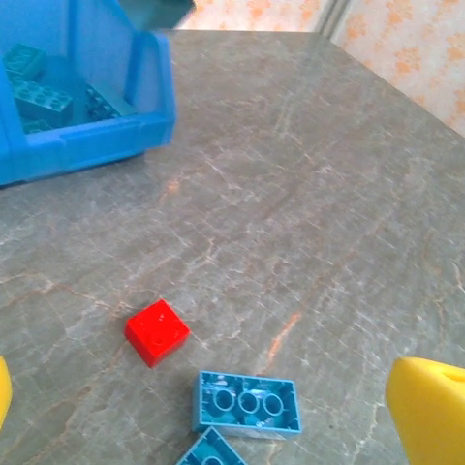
Measured left/right from the fingertips, the red lego at (155, 331) sits 2.8 cm left.
To line the gripper up with the light blue lego at (243, 406), it should move 2.9 cm right and 12.9 cm down.
To line the gripper up with the blue brick at (39, 102), it needs to move 15.9 cm left.
The approach depth from the fingertips to the red lego at (155, 331) is about 12.9 cm.
Relative to where the jaws point in the wrist view, the blue brick at (39, 102) is 2.6 cm up.
